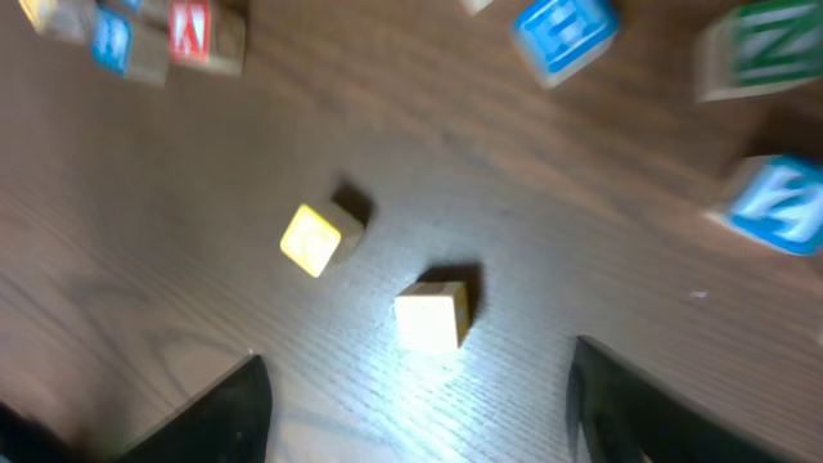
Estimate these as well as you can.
The wooden block located at (324, 232) less wide than 66 mm? Answer in JSON.
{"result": true}
Is the wooden block located at (324, 232) farther from the camera than the blue-lettered cube located at (769, 203), or is it the other way around? Answer in JSON.
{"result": "wooden block"}
In three-dimensional space, how far apart are the wooden block located at (324, 232) and the blue-lettered cube located at (769, 203), in millimetres? Answer in JSON.
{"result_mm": 195}
